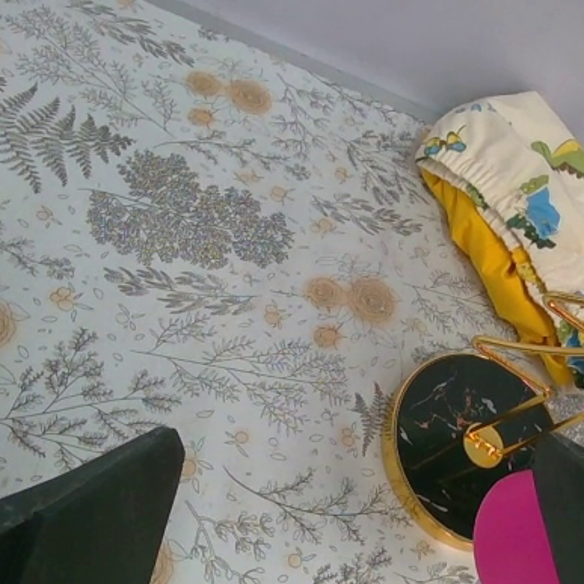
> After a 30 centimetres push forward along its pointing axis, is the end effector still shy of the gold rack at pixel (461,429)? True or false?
False
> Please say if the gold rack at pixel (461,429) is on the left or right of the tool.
Right
